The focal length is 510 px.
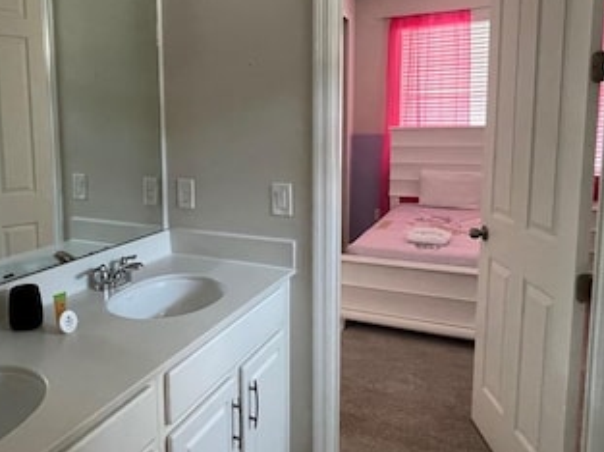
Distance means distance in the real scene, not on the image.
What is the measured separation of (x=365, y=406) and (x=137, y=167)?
1.61m

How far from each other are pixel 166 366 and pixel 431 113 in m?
4.41

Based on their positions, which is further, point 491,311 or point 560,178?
point 491,311

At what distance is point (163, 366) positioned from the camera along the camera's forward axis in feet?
3.67

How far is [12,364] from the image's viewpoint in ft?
3.45

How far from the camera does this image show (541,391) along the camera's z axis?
6.10ft

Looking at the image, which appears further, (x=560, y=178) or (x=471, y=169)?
(x=471, y=169)

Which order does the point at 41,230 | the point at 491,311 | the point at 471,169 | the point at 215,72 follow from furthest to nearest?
the point at 471,169 > the point at 491,311 > the point at 215,72 > the point at 41,230

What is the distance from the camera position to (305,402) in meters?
1.91

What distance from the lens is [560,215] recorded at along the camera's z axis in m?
1.67

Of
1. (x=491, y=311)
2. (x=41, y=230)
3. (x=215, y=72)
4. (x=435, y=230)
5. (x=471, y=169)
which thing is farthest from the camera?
(x=471, y=169)

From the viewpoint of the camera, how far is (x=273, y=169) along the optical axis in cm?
178

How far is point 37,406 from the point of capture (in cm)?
95

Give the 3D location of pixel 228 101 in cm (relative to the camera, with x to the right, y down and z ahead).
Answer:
(-28, -46, 179)

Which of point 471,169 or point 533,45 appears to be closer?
point 533,45

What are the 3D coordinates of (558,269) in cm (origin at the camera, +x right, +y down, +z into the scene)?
(75, 12, 171)

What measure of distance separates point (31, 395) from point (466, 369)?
2508 millimetres

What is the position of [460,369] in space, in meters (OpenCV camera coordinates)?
(0.82, 0.77, 3.03)

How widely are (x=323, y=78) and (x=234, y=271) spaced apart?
0.72 m

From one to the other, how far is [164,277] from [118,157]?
48 cm

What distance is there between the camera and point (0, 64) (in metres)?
1.31

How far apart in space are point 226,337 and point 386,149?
415 cm

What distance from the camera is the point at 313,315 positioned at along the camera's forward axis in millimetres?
1828
